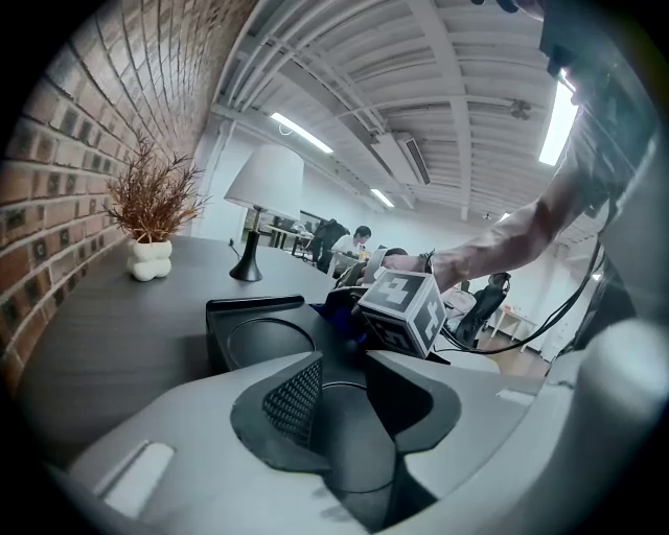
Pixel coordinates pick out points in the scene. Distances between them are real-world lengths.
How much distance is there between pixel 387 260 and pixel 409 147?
2697 mm

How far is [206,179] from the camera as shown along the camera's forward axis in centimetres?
212.2

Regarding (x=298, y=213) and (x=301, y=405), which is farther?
(x=298, y=213)

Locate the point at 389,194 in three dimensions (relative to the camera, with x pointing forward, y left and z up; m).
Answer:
(4.142, -1.449, 2.107)

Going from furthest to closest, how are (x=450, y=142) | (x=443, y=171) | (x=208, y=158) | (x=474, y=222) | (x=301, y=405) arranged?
(x=474, y=222), (x=443, y=171), (x=208, y=158), (x=450, y=142), (x=301, y=405)

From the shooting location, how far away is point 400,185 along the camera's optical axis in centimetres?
347.9

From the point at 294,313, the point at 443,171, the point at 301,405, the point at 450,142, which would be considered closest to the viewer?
the point at 301,405

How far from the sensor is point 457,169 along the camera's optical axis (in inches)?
87.04

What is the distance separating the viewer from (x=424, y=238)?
12.830 ft

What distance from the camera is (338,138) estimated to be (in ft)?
7.856

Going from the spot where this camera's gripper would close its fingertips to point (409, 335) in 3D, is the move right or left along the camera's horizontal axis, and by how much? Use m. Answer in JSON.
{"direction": "right", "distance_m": 0.058}

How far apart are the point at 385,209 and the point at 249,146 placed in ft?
12.595

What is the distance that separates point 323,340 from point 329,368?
36 millimetres

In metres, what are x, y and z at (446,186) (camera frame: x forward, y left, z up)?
(2.884, -2.416, 1.839)

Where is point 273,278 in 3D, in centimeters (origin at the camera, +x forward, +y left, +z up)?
(49.1, 21.1, -3.2)

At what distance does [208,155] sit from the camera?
6.457 ft

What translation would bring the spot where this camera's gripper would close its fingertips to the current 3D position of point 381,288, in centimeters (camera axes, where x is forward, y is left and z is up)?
(5.7, -3.8, 3.2)

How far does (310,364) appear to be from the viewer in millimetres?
90

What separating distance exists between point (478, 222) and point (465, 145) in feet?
8.784

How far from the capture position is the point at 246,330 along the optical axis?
139 millimetres

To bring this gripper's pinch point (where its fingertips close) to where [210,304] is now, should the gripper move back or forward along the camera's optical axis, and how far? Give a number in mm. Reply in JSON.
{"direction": "forward", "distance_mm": 28}

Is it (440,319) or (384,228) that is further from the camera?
(384,228)

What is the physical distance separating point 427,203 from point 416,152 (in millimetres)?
2253

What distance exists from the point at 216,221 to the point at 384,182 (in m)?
3.807

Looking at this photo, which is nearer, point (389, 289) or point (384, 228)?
point (389, 289)

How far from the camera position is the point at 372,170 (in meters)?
3.190

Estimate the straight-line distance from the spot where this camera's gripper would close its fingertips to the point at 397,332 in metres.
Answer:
0.062
